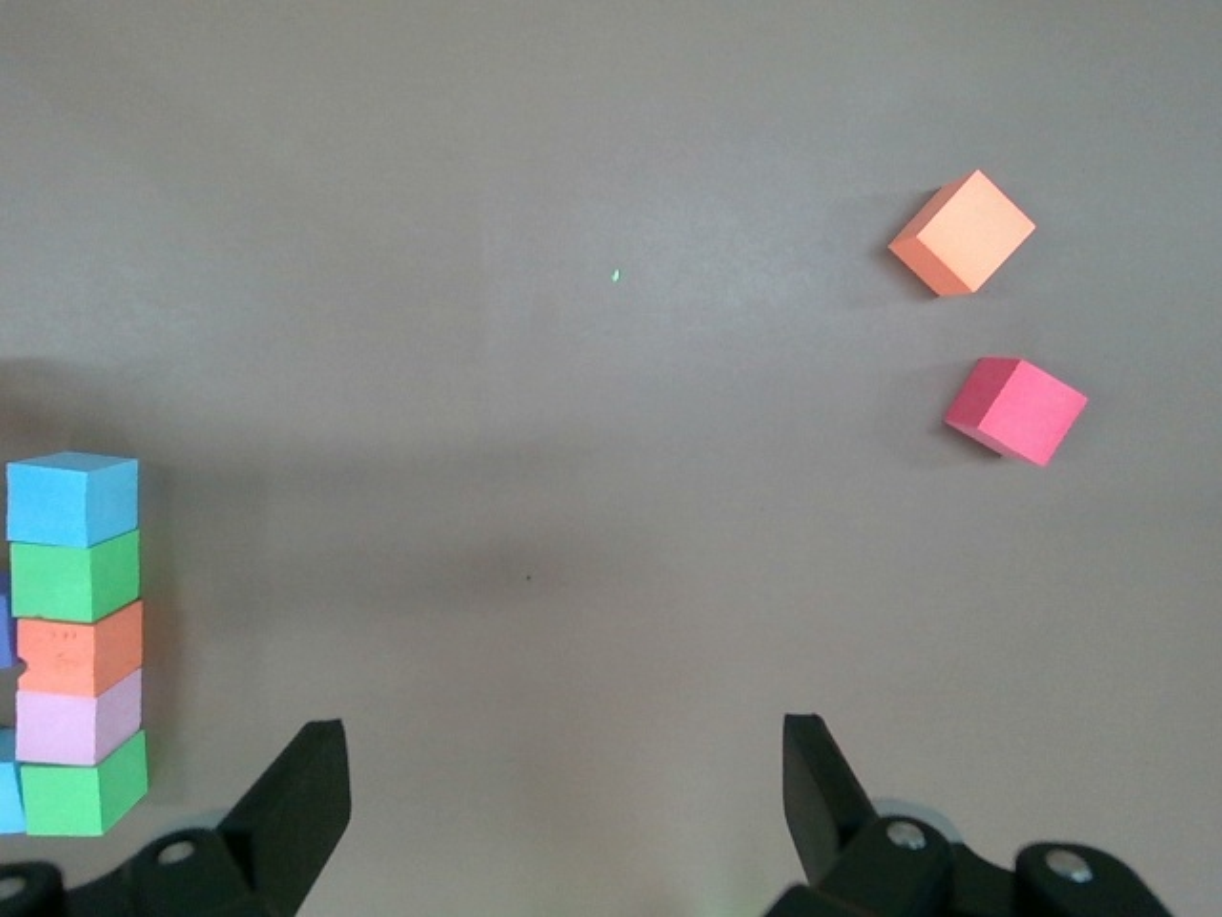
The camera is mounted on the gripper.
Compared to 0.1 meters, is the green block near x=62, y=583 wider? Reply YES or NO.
NO
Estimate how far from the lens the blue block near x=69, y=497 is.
Roughly 0.539 meters
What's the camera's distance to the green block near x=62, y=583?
Roughly 0.548 meters
